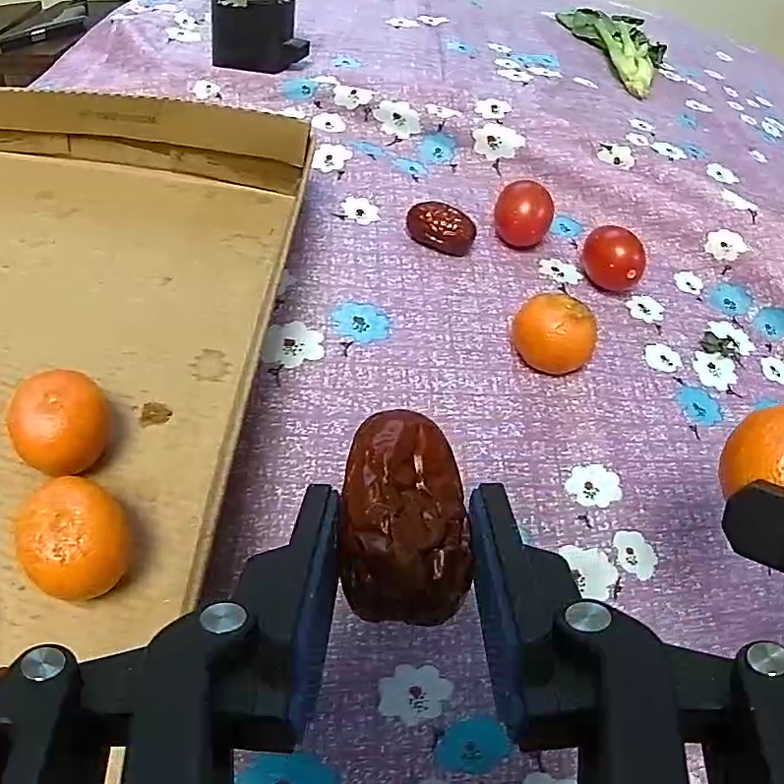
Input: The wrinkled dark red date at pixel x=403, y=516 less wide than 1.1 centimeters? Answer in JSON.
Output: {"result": false}
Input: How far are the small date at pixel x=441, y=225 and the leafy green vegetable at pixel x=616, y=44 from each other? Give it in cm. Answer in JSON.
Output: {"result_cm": 35.4}
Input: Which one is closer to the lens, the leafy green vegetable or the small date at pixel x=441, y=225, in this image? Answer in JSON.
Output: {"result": "small date"}
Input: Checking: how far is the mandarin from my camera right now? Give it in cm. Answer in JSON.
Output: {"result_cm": 22.0}
